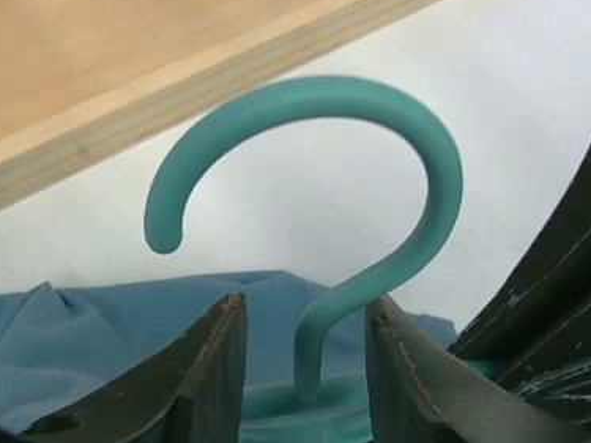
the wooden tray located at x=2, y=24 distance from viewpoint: 458 millimeters.
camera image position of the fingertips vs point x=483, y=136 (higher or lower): Lower.
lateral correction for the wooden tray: 227 millimeters to the left.
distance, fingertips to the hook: 73 millimeters.
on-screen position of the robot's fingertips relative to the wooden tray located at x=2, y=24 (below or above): Below.
